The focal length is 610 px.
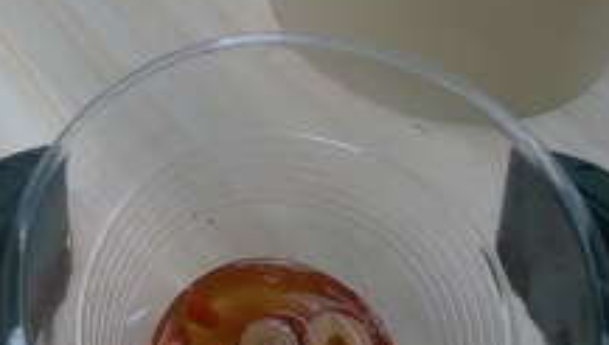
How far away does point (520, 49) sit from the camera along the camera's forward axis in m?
0.18

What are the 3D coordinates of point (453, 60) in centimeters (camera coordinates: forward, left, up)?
(18.2, -4.2, 3.3)

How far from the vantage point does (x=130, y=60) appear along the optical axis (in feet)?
0.67

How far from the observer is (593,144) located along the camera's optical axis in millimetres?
206

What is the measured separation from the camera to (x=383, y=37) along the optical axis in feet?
0.60

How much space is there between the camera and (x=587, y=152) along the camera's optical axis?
204mm

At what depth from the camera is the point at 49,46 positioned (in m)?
0.20

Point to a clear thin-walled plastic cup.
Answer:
[307,267]

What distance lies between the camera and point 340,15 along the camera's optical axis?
0.19 meters

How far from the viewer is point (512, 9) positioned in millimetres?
165
